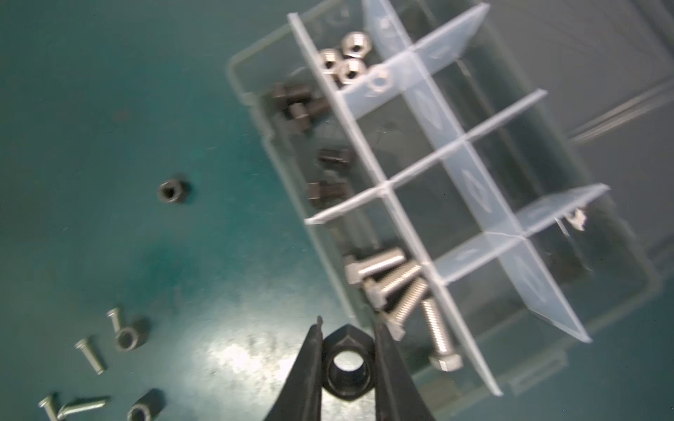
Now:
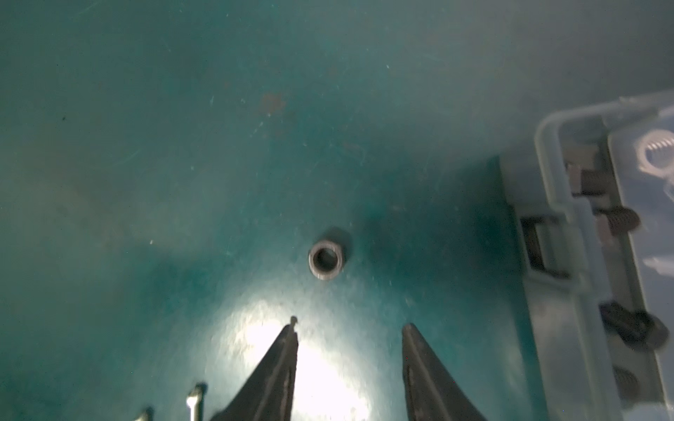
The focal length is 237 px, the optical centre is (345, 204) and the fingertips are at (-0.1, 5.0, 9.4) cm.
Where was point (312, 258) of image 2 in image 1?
[158, 192]
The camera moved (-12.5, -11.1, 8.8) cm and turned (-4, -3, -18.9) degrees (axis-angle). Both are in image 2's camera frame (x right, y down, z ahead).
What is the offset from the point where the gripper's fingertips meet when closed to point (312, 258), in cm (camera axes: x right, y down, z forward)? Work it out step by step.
Match in image 1: (158, 192)
Lens distortion: small
Without the rotation = (158, 192) rotated by (4, 3, 18.9) degrees = (191, 120)
Parallax in y = 120 - 258 = -138 px
Pixels from centre = 120 - 204 = -84 px
Depth = (focal length · move down - pixels from centre · move ahead) / parallax = (237 · (-11.1) - (-84) · 8.8) / (-138) = (-2630.7 - (-739.2)) / (-138) = -1891.5 / (-138) = 13.7 cm
Right of the camera ≈ -1.9 cm
Down from the camera ≈ 2.9 cm
Offset = (right, down, depth) - fingertips = (-1.9, 2.9, 13.7) - (-0.1, 5.0, 9.4) = (-1.8, -2.1, 4.3) cm
Between the fingers? no
